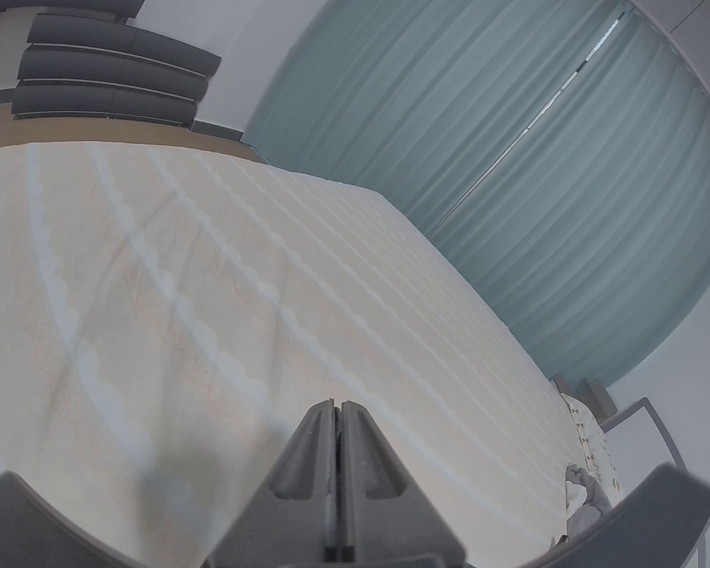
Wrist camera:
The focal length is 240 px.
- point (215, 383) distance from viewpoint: 0.13 metres.
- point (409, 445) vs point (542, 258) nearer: Point (409, 445).
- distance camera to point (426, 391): 0.26 metres.
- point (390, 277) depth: 0.44 metres.
